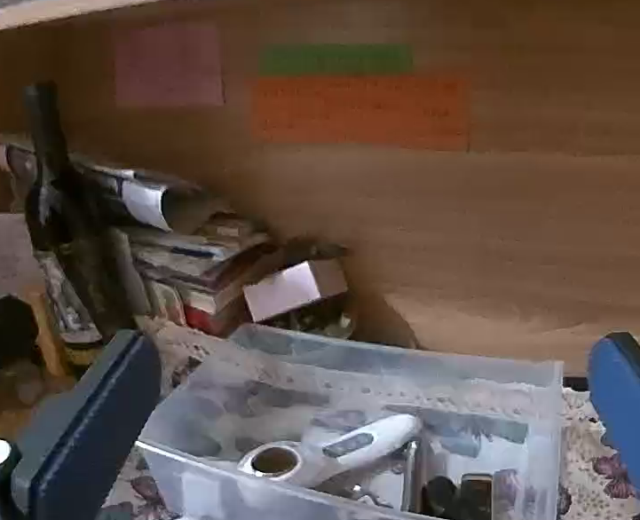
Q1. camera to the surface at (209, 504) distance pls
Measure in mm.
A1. 322 mm, roughly.

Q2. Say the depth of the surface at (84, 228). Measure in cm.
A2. 42.2 cm, roughly.

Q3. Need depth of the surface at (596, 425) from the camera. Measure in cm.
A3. The depth is 38.8 cm.

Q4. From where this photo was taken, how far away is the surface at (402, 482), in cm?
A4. Roughly 36.4 cm from the viewpoint.

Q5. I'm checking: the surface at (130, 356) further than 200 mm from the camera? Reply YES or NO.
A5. NO

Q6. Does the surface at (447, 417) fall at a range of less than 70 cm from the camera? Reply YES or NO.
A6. YES

